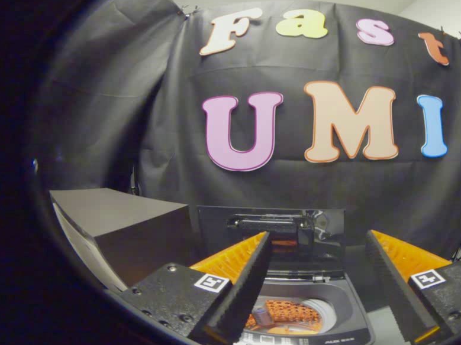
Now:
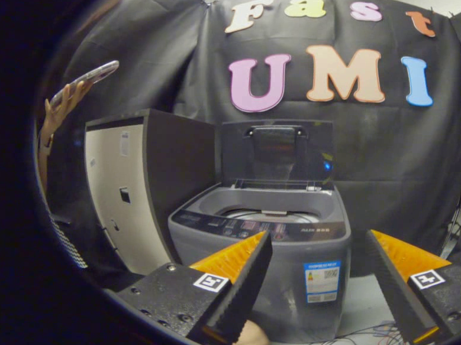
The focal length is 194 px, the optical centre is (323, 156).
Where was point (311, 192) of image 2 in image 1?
[319, 284]
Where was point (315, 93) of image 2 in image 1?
[316, 152]
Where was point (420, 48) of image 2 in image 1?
[435, 81]
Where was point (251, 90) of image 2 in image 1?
[232, 141]
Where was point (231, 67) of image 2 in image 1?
[206, 106]
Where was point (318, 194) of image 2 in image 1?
[327, 286]
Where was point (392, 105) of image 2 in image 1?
[404, 160]
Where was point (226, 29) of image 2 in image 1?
[202, 50]
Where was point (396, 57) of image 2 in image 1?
[411, 96]
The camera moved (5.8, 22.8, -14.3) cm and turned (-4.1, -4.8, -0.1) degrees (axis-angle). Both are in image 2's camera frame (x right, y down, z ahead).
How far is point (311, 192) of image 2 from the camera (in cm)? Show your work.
In image 1: (319, 284)
Lens distortion: too large to triangulate
Depth by eye ≈ 56.6 cm
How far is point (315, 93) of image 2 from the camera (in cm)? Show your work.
In image 1: (316, 152)
Lens distortion: too large to triangulate
Depth by eye ≈ 75.6 cm
